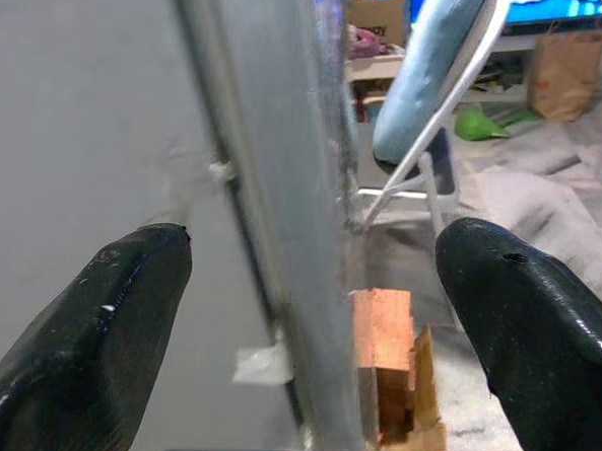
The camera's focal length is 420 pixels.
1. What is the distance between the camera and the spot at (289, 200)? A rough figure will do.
19 cm
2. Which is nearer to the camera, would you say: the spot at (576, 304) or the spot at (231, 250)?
the spot at (576, 304)
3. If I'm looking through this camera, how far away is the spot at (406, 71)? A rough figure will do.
87 cm
